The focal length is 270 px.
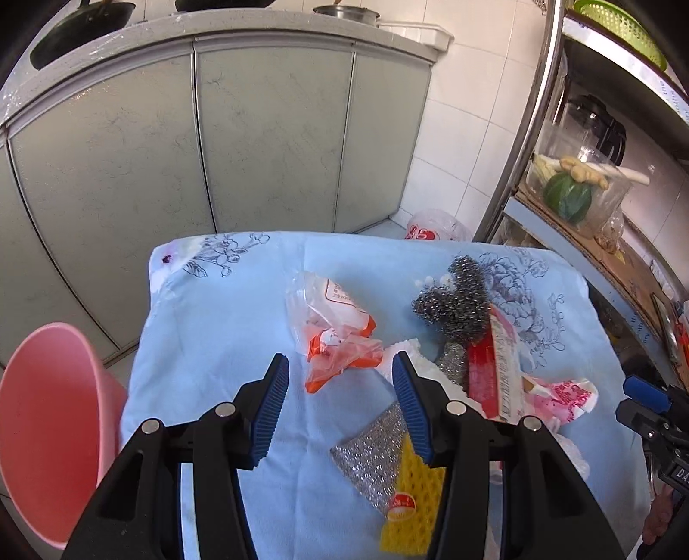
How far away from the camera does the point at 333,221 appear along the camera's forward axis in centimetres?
87.5

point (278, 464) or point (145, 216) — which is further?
point (145, 216)

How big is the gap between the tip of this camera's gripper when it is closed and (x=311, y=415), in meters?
0.057

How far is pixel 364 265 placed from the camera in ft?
0.799

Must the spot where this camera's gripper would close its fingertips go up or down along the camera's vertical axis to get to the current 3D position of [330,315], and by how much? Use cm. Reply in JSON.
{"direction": "up", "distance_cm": 2.1}

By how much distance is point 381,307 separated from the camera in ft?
0.724

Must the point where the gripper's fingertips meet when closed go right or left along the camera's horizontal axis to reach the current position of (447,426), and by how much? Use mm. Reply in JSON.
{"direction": "right", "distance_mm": 33}

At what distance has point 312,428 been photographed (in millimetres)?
152

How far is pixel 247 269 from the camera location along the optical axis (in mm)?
224

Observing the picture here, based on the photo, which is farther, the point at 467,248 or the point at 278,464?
the point at 467,248

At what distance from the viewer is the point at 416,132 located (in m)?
0.842

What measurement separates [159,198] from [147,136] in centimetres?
13.9

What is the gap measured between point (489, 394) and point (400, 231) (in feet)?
3.421

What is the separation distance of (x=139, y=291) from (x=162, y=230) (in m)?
0.171

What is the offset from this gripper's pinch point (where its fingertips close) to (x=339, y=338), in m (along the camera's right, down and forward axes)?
(-0.002, -0.007, 0.029)

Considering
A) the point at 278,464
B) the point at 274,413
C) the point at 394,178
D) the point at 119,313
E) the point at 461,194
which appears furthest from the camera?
the point at 394,178

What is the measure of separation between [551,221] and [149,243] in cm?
79.7

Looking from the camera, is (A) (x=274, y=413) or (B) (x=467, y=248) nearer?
(A) (x=274, y=413)

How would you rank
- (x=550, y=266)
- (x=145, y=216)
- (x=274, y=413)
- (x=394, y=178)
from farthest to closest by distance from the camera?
(x=394, y=178) → (x=145, y=216) → (x=550, y=266) → (x=274, y=413)

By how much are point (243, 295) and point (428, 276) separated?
0.172 metres

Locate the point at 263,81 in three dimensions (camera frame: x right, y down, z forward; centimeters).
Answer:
(-16.6, -43.8, 40.3)

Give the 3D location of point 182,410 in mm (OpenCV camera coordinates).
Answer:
(-108, 79, 142)

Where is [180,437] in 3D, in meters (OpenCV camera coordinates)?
(-0.053, 0.048, 0.066)

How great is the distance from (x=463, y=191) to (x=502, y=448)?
3.195 ft

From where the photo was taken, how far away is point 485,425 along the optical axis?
0.065m

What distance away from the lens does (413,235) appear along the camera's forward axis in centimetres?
87.0

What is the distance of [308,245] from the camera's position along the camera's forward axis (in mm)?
246
